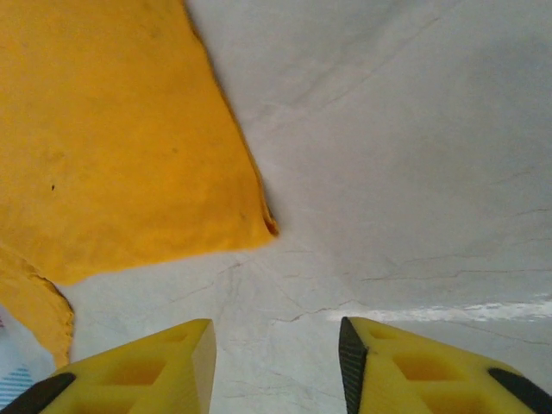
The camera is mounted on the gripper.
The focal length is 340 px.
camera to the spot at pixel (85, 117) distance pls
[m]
0.270 meters
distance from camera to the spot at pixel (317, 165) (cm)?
18.4 centimeters
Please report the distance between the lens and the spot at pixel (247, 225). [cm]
22.1 centimeters
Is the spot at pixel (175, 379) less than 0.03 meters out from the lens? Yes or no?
No
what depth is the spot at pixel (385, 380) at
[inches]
2.4 inches
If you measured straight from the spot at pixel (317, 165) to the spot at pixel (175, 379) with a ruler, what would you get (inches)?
5.5 inches
